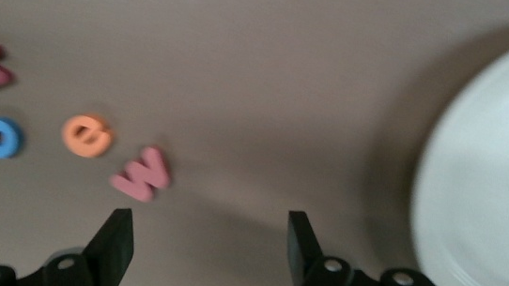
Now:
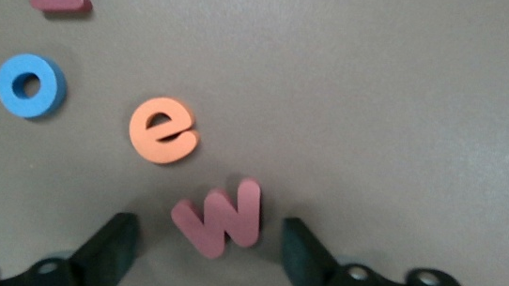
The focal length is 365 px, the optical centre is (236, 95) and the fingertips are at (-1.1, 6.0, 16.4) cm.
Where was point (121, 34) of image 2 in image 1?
[40, 85]
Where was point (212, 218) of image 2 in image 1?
[136, 177]
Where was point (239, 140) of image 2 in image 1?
[137, 125]
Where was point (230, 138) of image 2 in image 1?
[131, 126]
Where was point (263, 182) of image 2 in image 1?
[163, 146]
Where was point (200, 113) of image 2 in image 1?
[109, 117]
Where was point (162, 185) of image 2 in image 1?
[101, 168]
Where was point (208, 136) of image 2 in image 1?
[118, 129]
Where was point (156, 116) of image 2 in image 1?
[79, 129]
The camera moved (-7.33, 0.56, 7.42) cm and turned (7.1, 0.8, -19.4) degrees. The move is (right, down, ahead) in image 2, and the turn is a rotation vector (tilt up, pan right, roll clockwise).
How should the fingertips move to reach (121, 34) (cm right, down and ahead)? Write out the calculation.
Same point in image 1: (40, 85)
Lens distortion: small
Corrected for the turn = (40, 85) rotated by (-7.1, -0.8, 19.4) degrees = (42, 64)
Disparity in x = 42 - 121 = -79 px
Pixels from centre = 42 - 236 = -194 px
Depth = (focal length * move right - pixels from centre * move ahead) / disparity = (365 * (-7.33) - (-194) * 7.42) / (-79) = (-2675.45 - (-1439.48)) / (-79) = -1235.97 / (-79) = 15.6 cm
Right of the camera = (x - centre x) * depth / focal length = (121 - 236) * 15.6 / 365 = -4.9 cm
Down from the camera = (y - centre y) * depth / focal length = (34 - 95) * 15.6 / 365 = -2.6 cm
From the fingertips = (right, down, depth) - fingertips = (-4.9, -2.6, 15.6) - (-1.1, 6.0, 16.4) = (-3.8, -8.6, -0.8) cm
Would the fingertips close on that exact spot? no
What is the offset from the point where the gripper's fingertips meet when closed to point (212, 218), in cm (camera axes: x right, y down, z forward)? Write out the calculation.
Same point in image 1: (136, 177)
Lens distortion: small
Corrected for the turn = (136, 177) rotated by (-7.1, -0.8, 19.4) degrees = (97, 185)
Disparity in x = 97 - 212 = -115 px
Pixels from centre = 97 - 236 = -139 px
Depth = (focal length * move right - pixels from centre * move ahead) / disparity = (365 * (-7.33) - (-139) * 7.42) / (-115) = (-2675.45 - (-1031.38)) / (-115) = -1644.07 / (-115) = 14.3 cm
Right of the camera = (x - centre x) * depth / focal length = (212 - 236) * 14.3 / 365 = -0.9 cm
Down from the camera = (y - centre y) * depth / focal length = (218 - 95) * 14.3 / 365 = 4.8 cm
From the fingertips = (right, down, depth) - fingertips = (-0.9, 4.8, 14.3) - (-1.1, 6.0, 16.4) = (0.2, -1.2, -2.1) cm
Would the fingertips close on that exact spot? maybe
